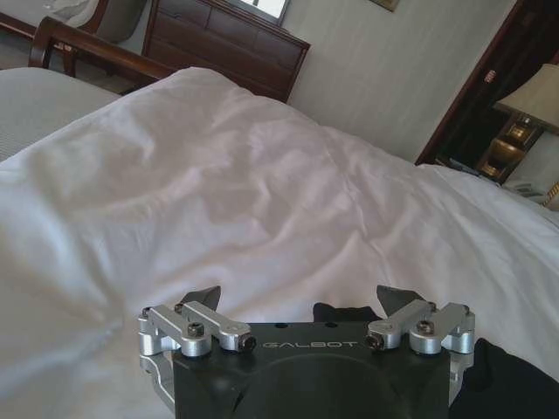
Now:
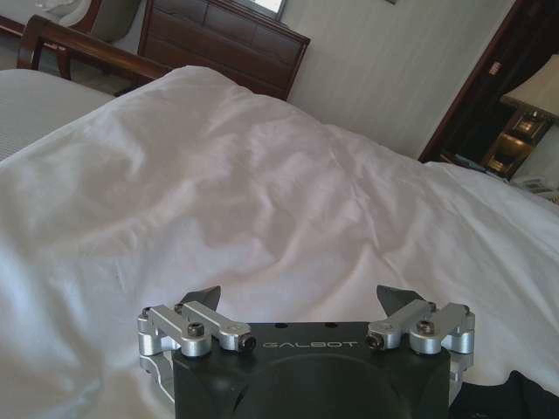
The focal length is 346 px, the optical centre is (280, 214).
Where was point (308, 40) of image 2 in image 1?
[308, 45]
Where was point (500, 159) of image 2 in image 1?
[493, 164]
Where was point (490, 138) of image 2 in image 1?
[484, 144]
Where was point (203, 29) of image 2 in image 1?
[205, 32]
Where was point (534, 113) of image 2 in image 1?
[527, 120]
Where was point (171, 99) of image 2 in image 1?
[177, 97]
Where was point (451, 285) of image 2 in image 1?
[431, 268]
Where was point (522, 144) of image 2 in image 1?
[515, 150]
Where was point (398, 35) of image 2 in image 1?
[396, 42]
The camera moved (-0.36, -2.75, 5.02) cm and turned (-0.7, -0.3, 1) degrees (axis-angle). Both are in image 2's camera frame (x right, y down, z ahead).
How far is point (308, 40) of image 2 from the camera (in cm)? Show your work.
Same point in image 1: (308, 45)
Lens distortion: small
Without the rotation = (308, 45) rotated by (0.7, 0.3, -1) degrees = (307, 39)
Parallax in x = 307 − 308 = -1 px, too small to triangulate
Depth ≈ 254.2 cm
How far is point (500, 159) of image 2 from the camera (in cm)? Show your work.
Same point in image 1: (493, 164)
Lens distortion: small
Without the rotation = (493, 164) rotated by (0.7, 0.3, -1) degrees = (495, 156)
Parallax in x = 495 − 500 = -5 px, too small to triangulate
Depth ≈ 221.0 cm
